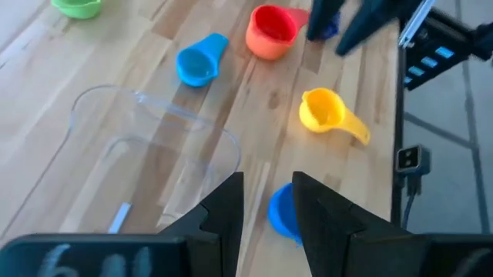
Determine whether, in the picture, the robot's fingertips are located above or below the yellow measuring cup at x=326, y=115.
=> below
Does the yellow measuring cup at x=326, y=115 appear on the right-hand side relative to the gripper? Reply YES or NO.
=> YES
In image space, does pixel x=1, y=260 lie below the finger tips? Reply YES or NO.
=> YES
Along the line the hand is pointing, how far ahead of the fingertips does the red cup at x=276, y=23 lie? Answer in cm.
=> 39.9cm
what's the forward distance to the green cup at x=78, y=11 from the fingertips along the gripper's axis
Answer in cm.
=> 30.3cm
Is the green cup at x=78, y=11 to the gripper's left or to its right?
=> left
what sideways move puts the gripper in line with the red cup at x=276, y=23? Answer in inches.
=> right by 1.5in
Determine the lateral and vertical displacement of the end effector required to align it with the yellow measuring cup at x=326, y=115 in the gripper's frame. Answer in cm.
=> right by 12.5cm and down by 5.1cm
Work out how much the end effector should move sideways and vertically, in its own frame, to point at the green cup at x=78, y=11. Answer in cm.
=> left by 25.8cm and up by 11.0cm
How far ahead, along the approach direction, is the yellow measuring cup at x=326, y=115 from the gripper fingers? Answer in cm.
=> 33.0cm
